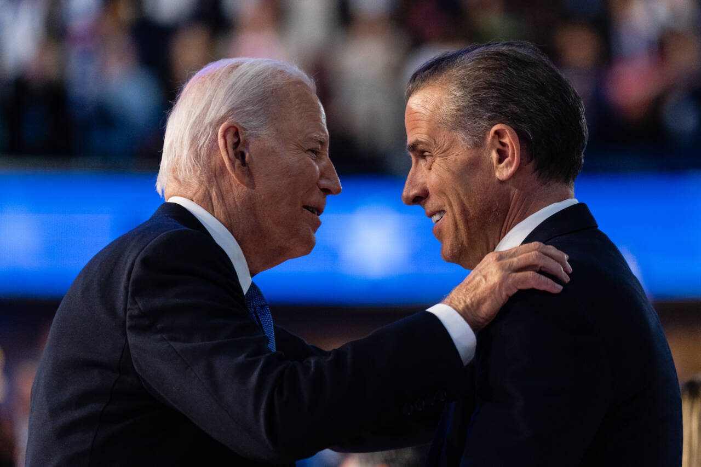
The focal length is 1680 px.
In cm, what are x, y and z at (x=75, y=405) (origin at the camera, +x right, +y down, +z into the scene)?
(-67, 42, 408)

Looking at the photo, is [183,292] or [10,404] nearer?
[183,292]

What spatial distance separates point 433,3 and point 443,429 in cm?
1174

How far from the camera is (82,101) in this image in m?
15.4

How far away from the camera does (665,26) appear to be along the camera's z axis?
607 inches

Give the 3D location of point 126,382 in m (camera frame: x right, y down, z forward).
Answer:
(-0.53, 0.36, 4.00)

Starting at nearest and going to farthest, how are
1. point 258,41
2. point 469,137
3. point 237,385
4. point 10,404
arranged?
point 237,385, point 469,137, point 10,404, point 258,41

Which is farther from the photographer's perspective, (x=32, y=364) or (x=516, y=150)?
(x=32, y=364)

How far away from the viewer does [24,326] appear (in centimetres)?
1395

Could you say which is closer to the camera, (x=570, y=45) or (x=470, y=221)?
(x=470, y=221)

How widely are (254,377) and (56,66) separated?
12.4 m

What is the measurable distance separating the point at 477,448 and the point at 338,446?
147cm

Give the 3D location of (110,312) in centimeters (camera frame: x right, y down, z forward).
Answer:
(-58, 19, 404)

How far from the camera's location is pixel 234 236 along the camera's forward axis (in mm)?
4715

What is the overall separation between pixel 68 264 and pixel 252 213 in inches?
364

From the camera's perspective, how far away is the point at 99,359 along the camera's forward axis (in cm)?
405

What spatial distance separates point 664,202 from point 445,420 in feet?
30.4

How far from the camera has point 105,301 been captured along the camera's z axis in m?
4.07

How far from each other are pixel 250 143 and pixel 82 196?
918 cm

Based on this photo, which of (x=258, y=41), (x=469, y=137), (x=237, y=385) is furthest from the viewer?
(x=258, y=41)

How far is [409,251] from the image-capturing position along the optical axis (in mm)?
13625

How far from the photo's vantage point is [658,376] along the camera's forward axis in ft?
12.8

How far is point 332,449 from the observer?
511 centimetres
